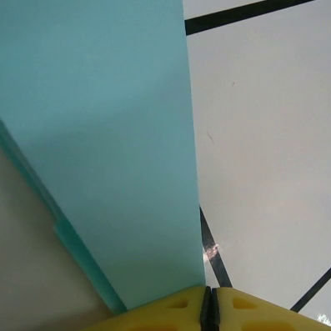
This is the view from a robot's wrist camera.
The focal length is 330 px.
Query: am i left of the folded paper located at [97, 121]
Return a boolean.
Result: False
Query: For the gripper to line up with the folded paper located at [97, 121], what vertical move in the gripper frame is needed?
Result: 5.2 centimeters up
